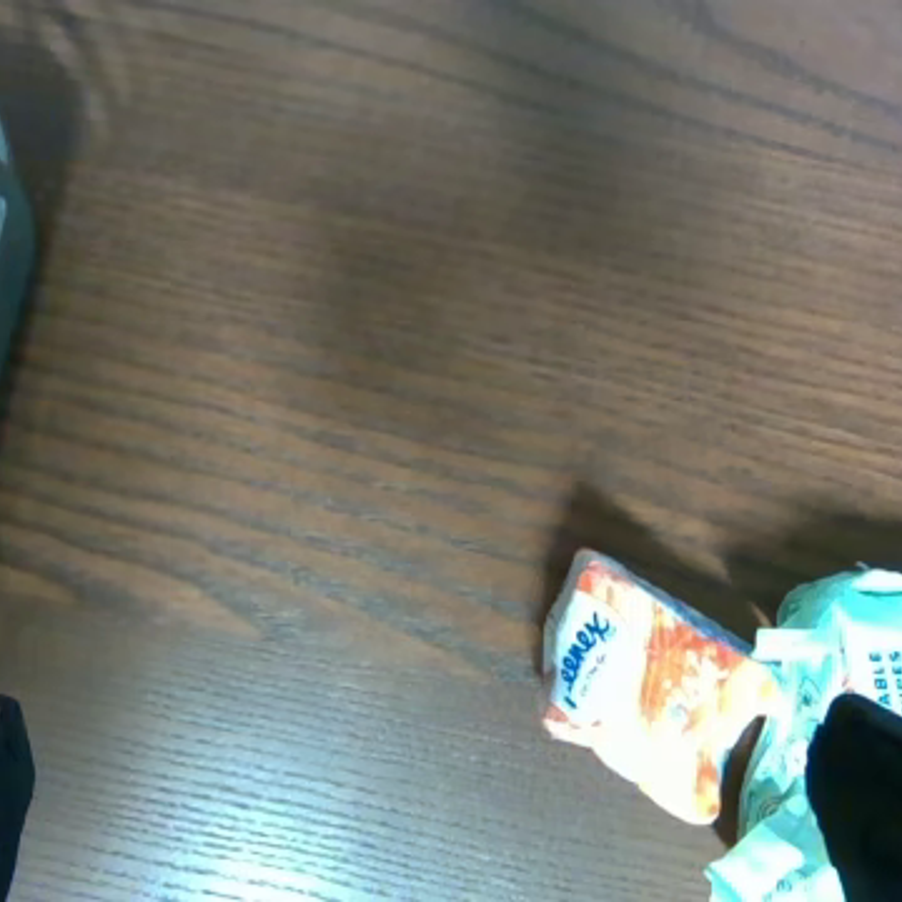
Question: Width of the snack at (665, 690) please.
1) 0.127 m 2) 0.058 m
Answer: 2

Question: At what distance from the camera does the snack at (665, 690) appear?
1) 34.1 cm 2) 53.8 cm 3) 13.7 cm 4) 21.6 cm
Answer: 4

